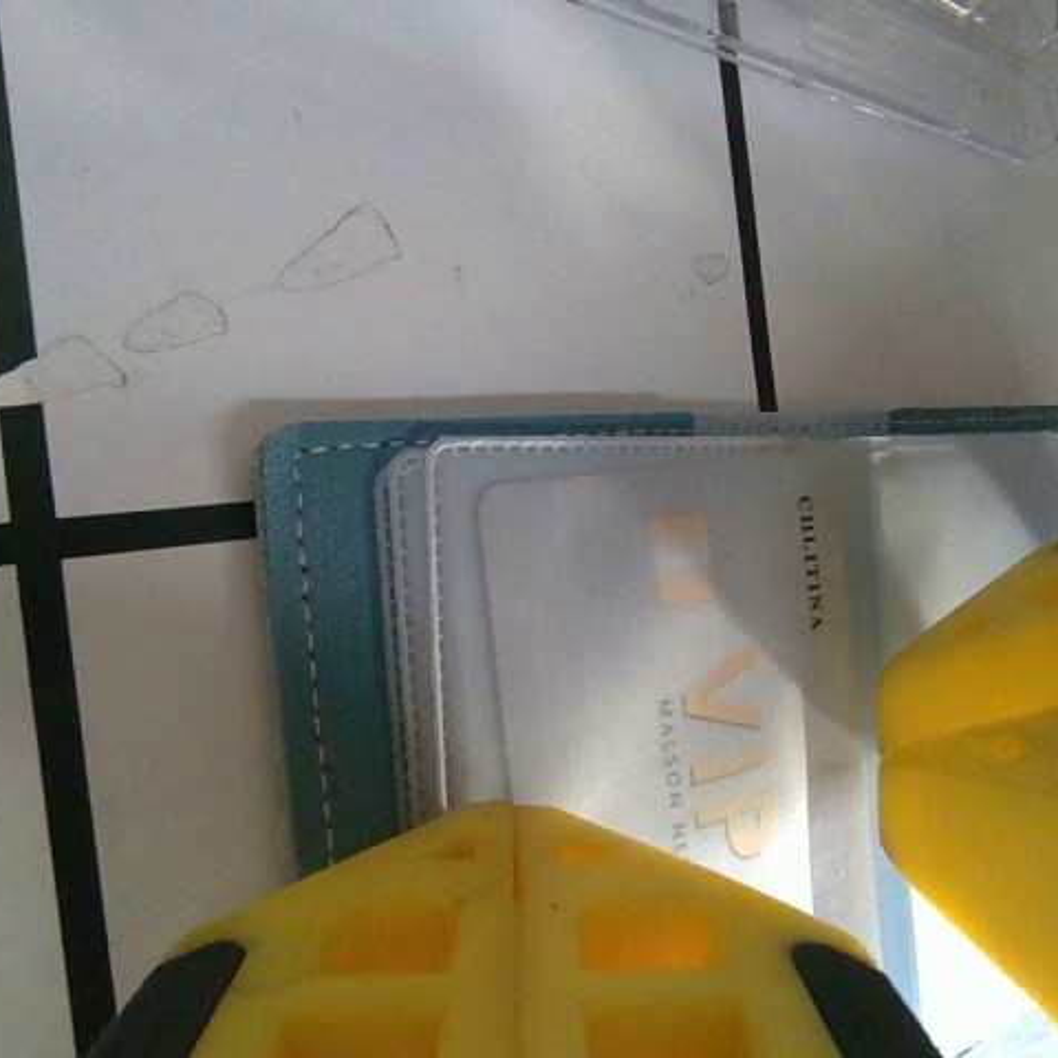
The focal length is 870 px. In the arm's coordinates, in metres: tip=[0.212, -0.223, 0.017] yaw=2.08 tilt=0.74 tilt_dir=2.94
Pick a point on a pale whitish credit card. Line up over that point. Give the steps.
Pale whitish credit card: at (651, 622)
Spot straight below the gripper: (457, 829)
Offset right in the image ≈ 0.020 m
Offset up in the image ≈ 0.024 m
Image right, in the arm's axes = (cos(yaw), sin(yaw)) = (cos(2.08), sin(2.08)) = (-0.487, 0.873)
Image up, in the arm's axes = (-sin(yaw), cos(yaw)) = (-0.873, -0.487)
Move = offset right × image right + offset up × image up = 0.020 × (-0.487, 0.873) + 0.024 × (-0.873, -0.487) = (-0.031, 0.006) m
Goal = tip + move = (0.212, -0.223) + (-0.031, 0.006) = (0.181, -0.217) m
Length of the move = √((-0.031)² + 0.006²) = 0.032 m
Lined up already (within 0.02 m)? 0.032 ≥ 0.02, so no
